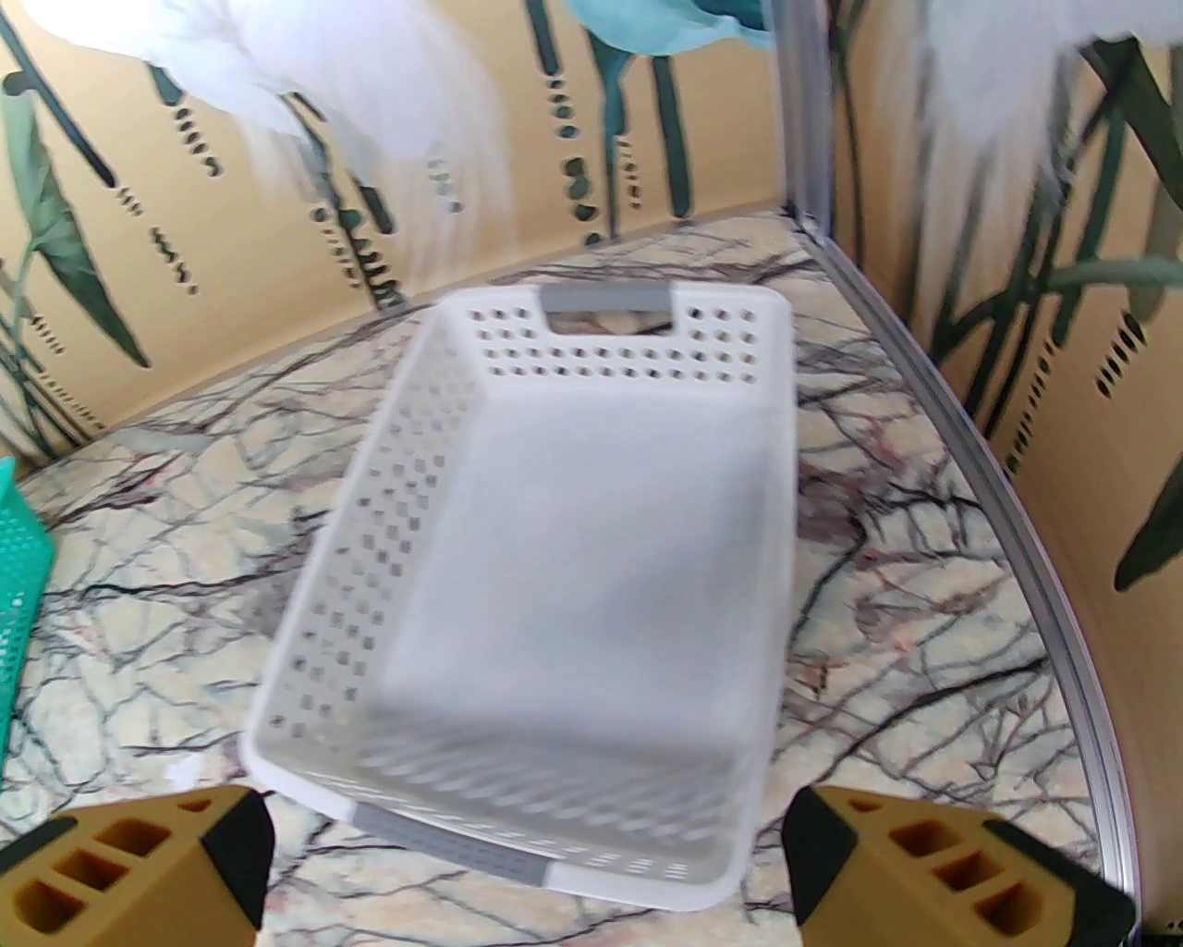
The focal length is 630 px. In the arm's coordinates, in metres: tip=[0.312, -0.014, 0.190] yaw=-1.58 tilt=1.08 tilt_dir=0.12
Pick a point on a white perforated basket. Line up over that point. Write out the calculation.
White perforated basket: pixel (370, 518)
Going straight down, the gripper lands at: (642, 821)
Gap right in the image ≈ -0.123 m
Gap up in the image ≈ 0.149 m
Image right, in the arm's axes = (cos(yaw), sin(yaw)) = (cos(-1.58), sin(-1.58)) = (-0.009, -1.000)
Image up, in the arm's axes = (-sin(yaw), cos(yaw)) = (1.000, -0.009)
Move = gap right × image right + gap up × image up = -0.123 × (-0.009, -1.000) + 0.149 × (1.000, -0.009) = (0.150, 0.122) m
Goal = tip + move = (0.312, -0.014) + (0.150, 0.122) = (0.462, 0.108) m
Distance to move = √(0.150² + 0.122²) = 0.193 m
Lined up before the move (within 0.02 m)? 0.193 ≥ 0.02, so no
